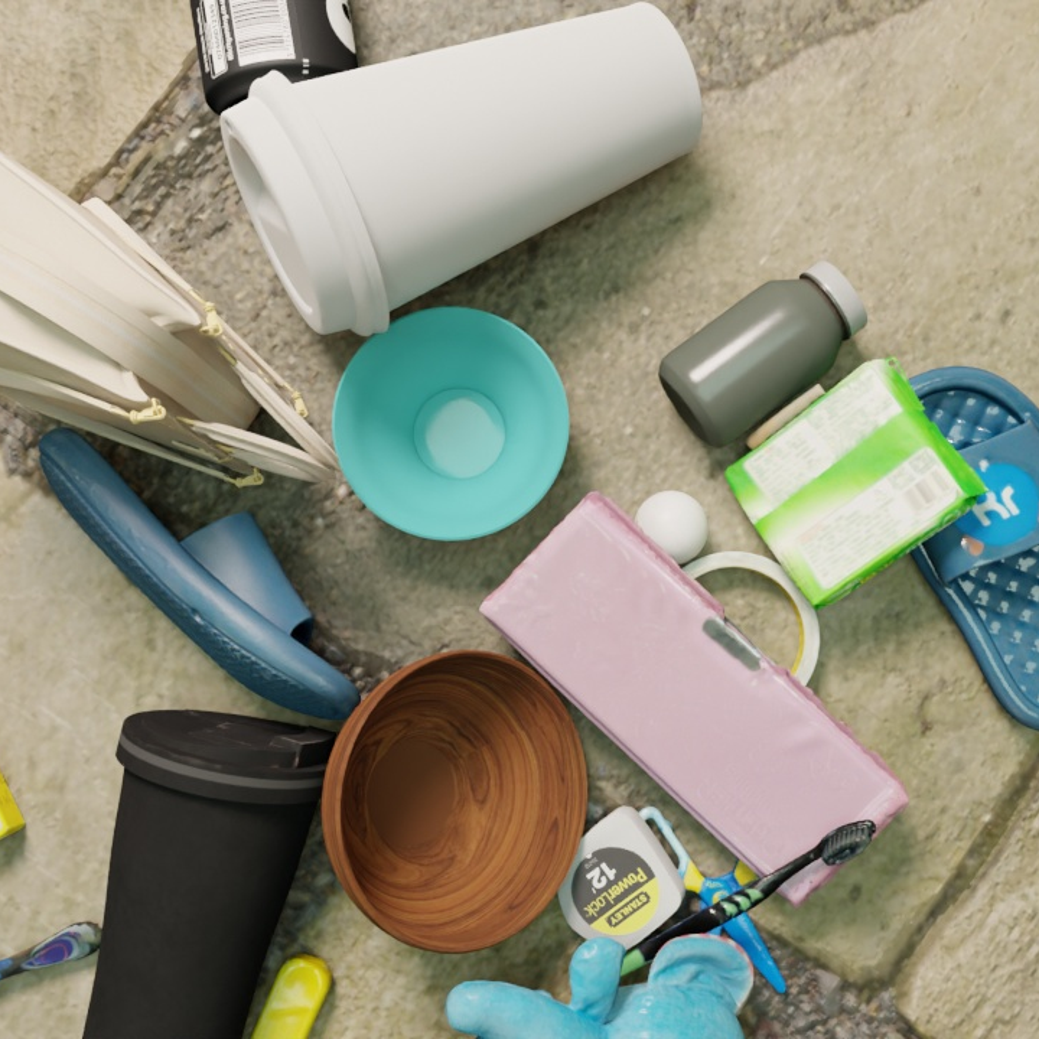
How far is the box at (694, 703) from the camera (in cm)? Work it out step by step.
Edge pixels: (562, 520), (886, 825)
Physical size ≈ 23.4 cm
Size in pixels = √((886 - 562)² + (825 - 520)²) = 445 px
Focal length ≈ 1320 px
Distance from the camera = focal length × physical size / size in pixels = 1320 × 23.4 / 445 = 69.4 cm
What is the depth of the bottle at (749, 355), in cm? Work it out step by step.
Edge pixels: (680, 416), (851, 285)
Physical size ≈ 11.6 cm
Size in pixels = √((851 - 680)² + (416 - 285)²) = 215 px
Distance from the camera = focal length × physical size / size in pixels = 1320 × 11.6 / 215 = 71.2 cm
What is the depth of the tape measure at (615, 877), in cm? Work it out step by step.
Edge pixels: (623, 805), (623, 949)
Physical size ≈ 7.7 cm
Size in pixels = 949 - 805 = 144 px
Distance from the camera = focal length × physical size / size in pixels = 1320 × 7.7 / 144 = 70.6 cm
